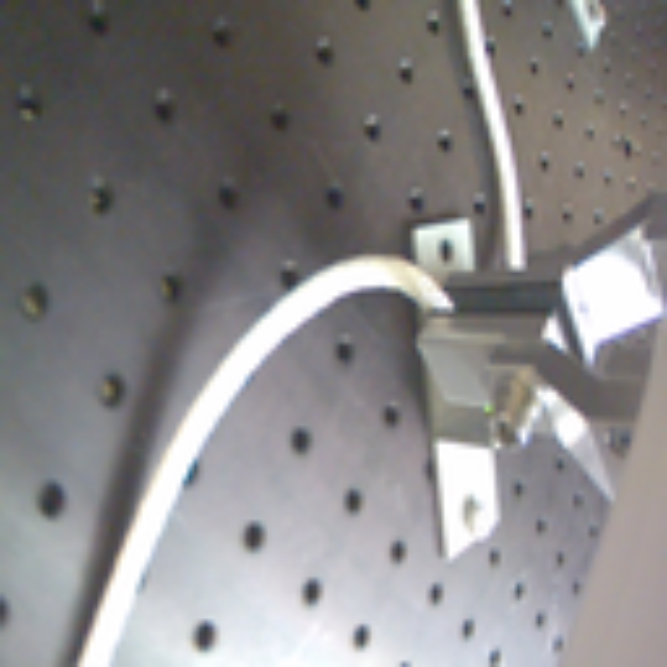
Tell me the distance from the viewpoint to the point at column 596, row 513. Approximately 25.2 cm.
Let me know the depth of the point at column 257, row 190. I'd say 14.4 cm.
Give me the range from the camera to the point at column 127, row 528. That's 12.0 cm.
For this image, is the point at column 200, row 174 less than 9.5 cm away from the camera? no
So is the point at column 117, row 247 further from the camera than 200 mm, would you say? no
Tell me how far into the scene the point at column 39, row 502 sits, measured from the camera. About 10.9 cm.
